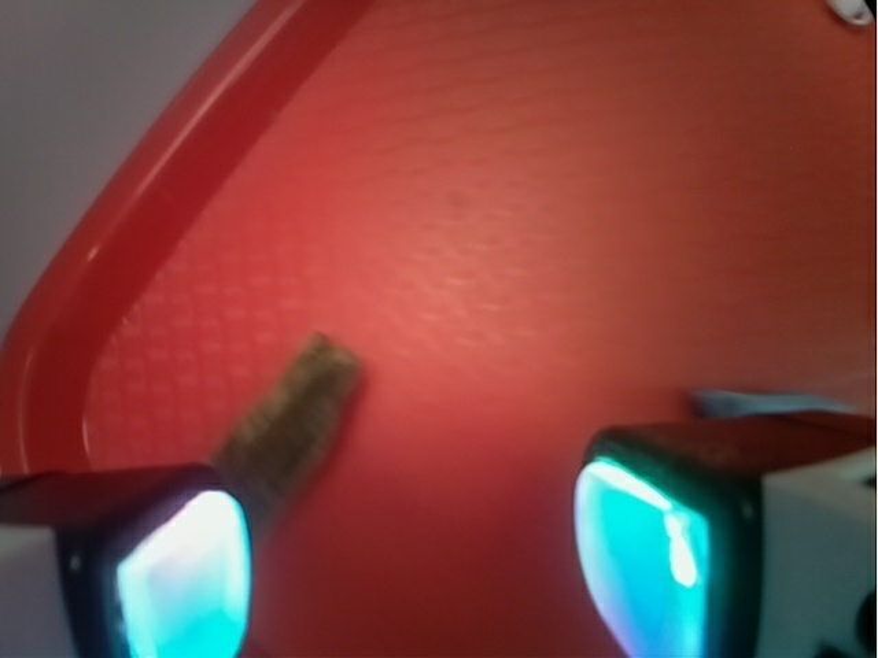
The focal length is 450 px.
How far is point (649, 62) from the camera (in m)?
0.128
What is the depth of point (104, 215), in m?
0.132
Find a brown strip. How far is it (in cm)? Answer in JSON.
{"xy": [291, 427], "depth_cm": 12.4}
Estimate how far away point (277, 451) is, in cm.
12.3
